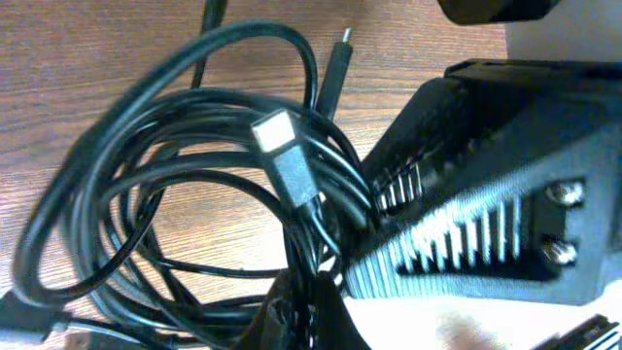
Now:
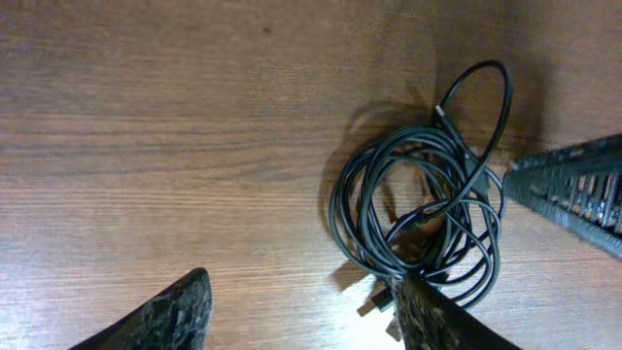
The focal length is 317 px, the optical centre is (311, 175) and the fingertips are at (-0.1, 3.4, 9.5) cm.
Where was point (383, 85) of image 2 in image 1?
[182, 35]
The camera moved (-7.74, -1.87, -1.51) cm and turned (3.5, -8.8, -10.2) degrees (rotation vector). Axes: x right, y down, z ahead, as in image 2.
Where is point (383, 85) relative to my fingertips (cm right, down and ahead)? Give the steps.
In image 1: (182, 35)
Lens distortion: small
With the camera's turn undone = (182, 35) rotated by (-3.5, 8.8, 10.2) degrees = (261, 48)
Shift in x = 261 - 383 = -122 px
Pixels from centre = 261 - 311 = -50 px
Depth = (focal length · move right - pixels from centre · move ahead) / shift = (317 · (-7.74) - (-50) · (-1.51)) / (-122) = (-2453.58 - 75.5) / (-122) = -2529.08 / (-122) = 20.7 cm
Right of the camera = (x - centre x) · depth / focal length = (383 - 311) · 20.7 / 317 = 4.7 cm
Down from the camera = (y - centre y) · depth / focal length = (85 - 175) · 20.7 / 317 = -5.9 cm
Offset = (right, down, depth) - fingertips = (4.7, -5.9, 20.7) - (-0.1, 3.4, 9.5) = (4.8, -9.3, 11.2) cm
Between the fingers? no
